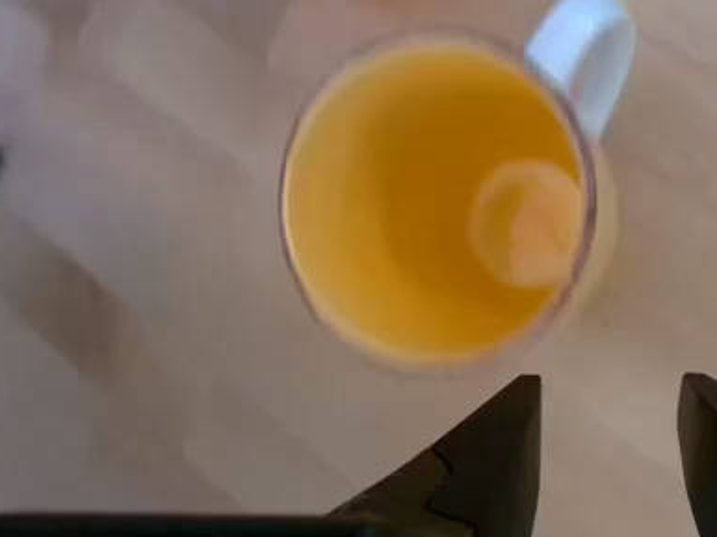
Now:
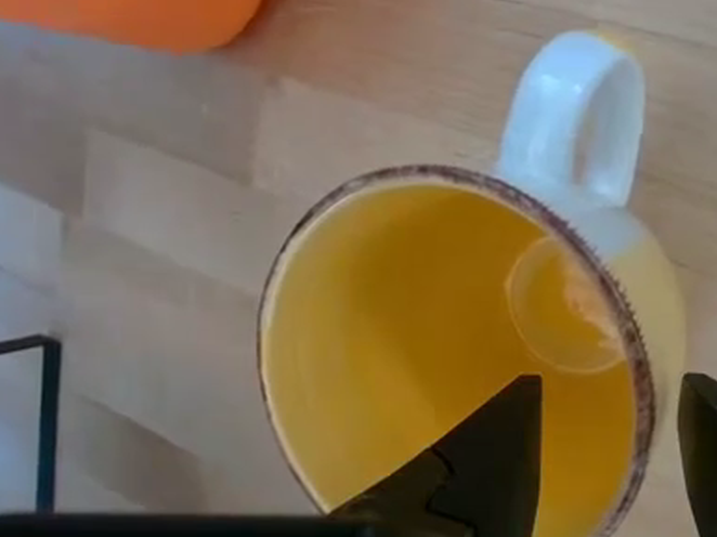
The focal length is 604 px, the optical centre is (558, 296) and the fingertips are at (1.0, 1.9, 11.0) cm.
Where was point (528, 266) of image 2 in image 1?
[499, 186]
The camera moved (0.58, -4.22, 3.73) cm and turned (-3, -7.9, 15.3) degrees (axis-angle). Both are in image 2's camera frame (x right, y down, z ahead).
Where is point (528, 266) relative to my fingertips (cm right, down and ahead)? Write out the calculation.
Same point in image 1: (499, 186)
Lens distortion: small
Without the rotation = (499, 186) rotated by (3, 7.9, -15.3) degrees = (550, 163)
Parallax in y = 163 - 266 = -103 px
Pixels from centre = 163 - 296 = -133 px
Depth = (focal length * move down - pixels from centre * move ahead) / parallax = (604 * (-4.22) - (-133) * 3.73) / (-103) = (-2548.88 - (-496.09)) / (-103) = -2052.79 / (-103) = 19.9 cm
Right of the camera = (x - centre x) * depth / focal length = (528 - 558) * 19.9 / 604 = -1.0 cm
Down from the camera = (y - centre y) * depth / focal length = (266 - 296) * 19.9 / 604 = -1.0 cm
Offset = (right, down, depth) - fingertips = (-1.0, -1.0, 19.9) - (1.0, 1.9, 11.0) = (-2.0, -2.9, 8.9) cm
Between the fingers? no
